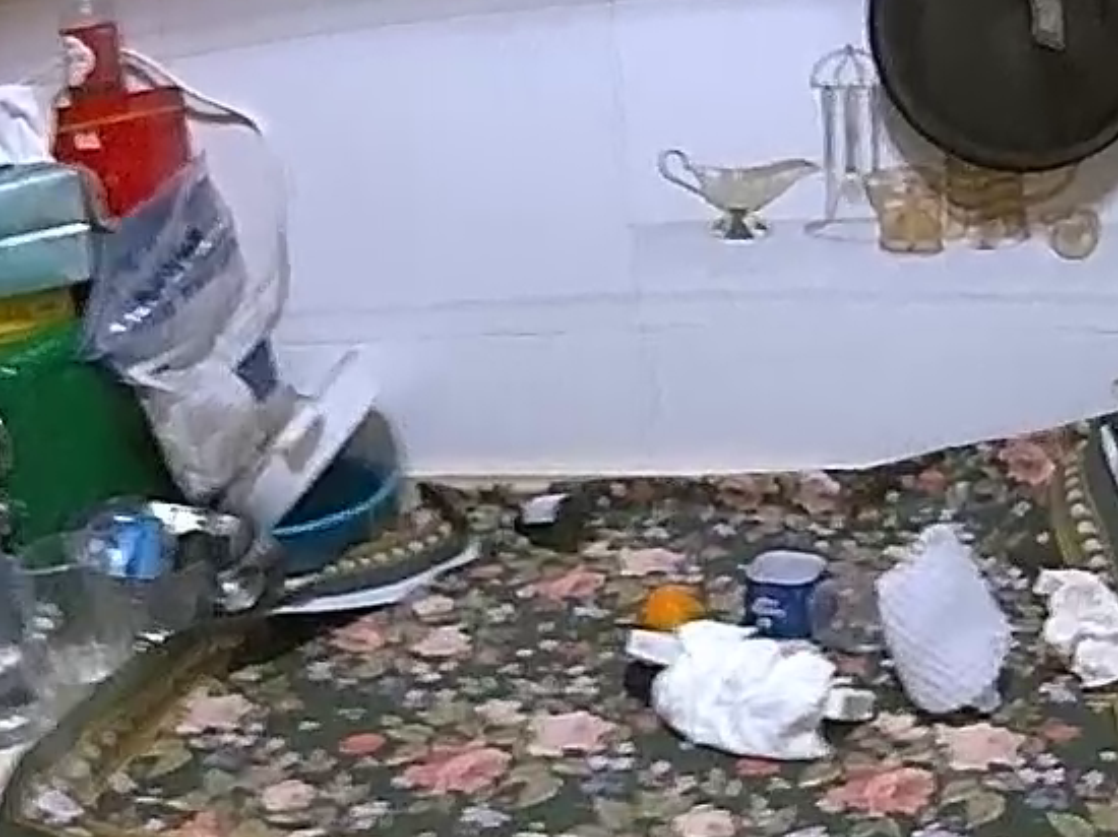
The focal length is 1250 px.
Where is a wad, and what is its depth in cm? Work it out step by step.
Pixel: (753, 697)
Edge pixels: (651, 670), (835, 714)
Size in the image = sqrt((835 - 651)^2 + (714 - 670)^2) = 189 px
Actual size: about 11.9 cm
Distance from the camera = focal length * actual size / size in the image = 1250 * 11.9 / 189 = 78.7 cm
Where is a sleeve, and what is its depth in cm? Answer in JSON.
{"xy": [944, 618], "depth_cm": 74.6}
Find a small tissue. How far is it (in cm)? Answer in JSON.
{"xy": [1086, 624], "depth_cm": 80.5}
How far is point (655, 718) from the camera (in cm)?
78.7
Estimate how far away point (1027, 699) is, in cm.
78.0
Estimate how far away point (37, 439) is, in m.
0.844
